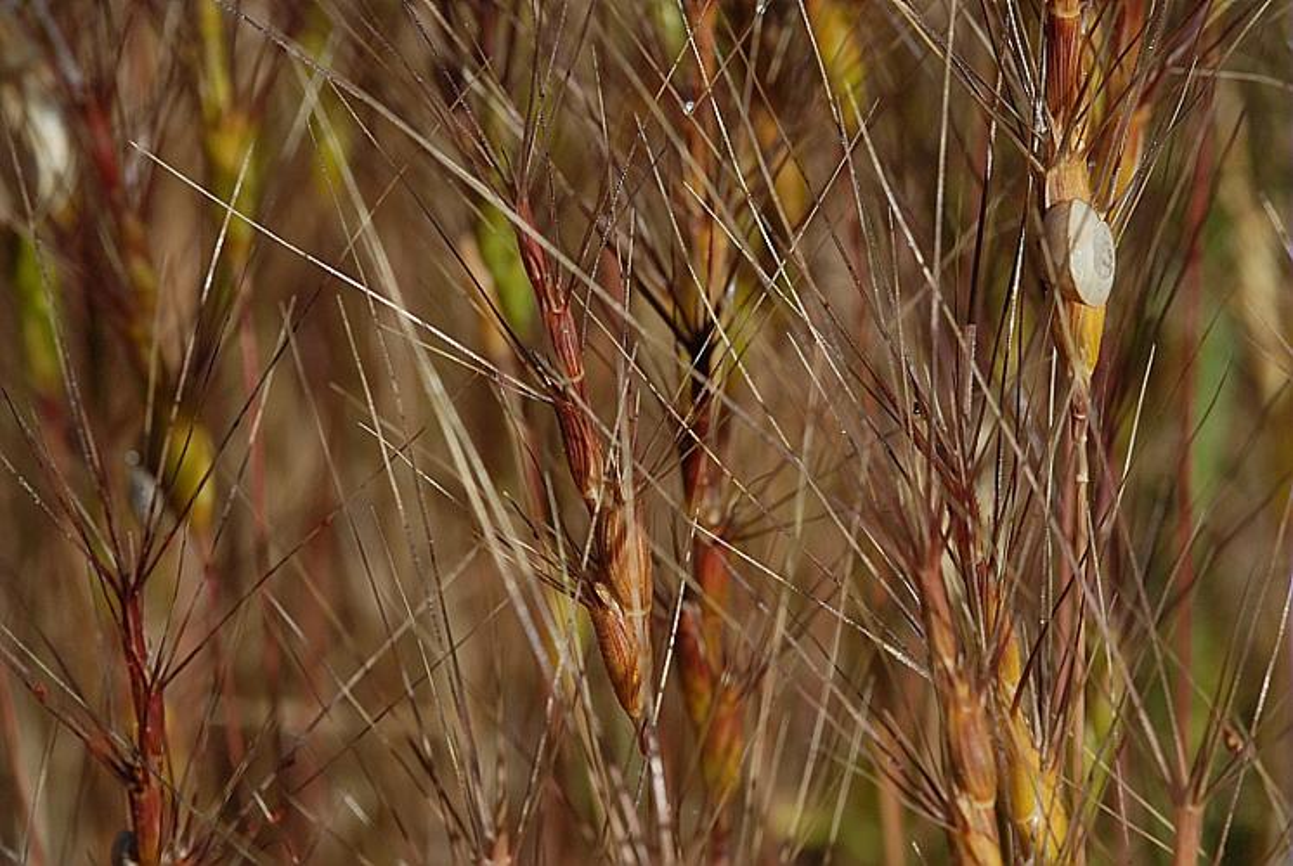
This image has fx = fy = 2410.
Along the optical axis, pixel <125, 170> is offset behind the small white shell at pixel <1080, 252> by 0.065 meters.
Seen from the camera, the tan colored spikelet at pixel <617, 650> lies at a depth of 0.194 meters.
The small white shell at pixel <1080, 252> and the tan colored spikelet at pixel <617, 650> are 0.049 meters apart.
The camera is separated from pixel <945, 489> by 0.181 meters.
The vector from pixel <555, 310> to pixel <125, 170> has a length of 0.073 meters.
